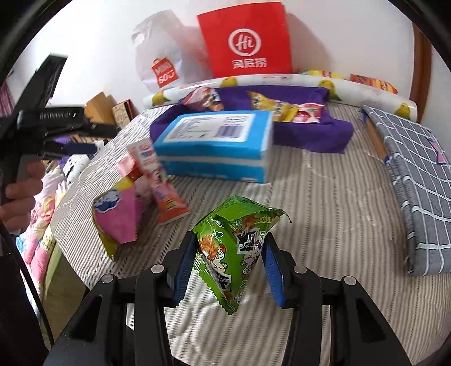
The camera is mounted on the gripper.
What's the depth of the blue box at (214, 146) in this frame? 191mm
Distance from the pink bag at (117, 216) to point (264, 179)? 170mm
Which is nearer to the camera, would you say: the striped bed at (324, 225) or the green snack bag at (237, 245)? The green snack bag
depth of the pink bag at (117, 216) 147mm
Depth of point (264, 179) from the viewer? 206mm
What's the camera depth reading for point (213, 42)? 348mm
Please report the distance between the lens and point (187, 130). 221mm
